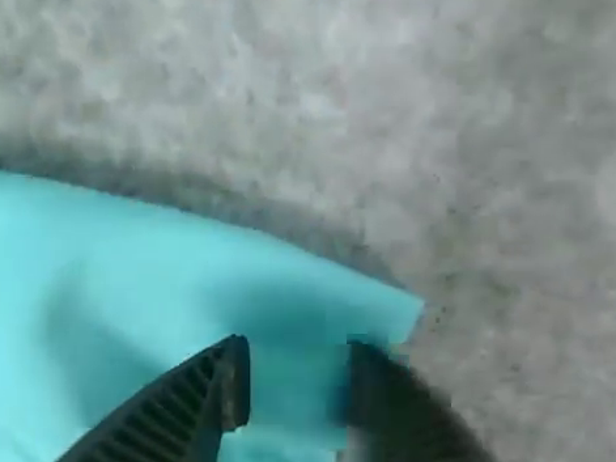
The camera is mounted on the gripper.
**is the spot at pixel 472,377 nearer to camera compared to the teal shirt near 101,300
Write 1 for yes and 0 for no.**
0

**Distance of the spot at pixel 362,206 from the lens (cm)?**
14.0 centimeters

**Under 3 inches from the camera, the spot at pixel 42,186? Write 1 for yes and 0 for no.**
0

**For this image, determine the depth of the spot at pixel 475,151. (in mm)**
143 millimeters

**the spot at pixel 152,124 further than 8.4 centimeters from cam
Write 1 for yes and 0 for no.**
1

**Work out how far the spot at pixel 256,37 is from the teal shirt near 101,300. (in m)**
0.066 meters

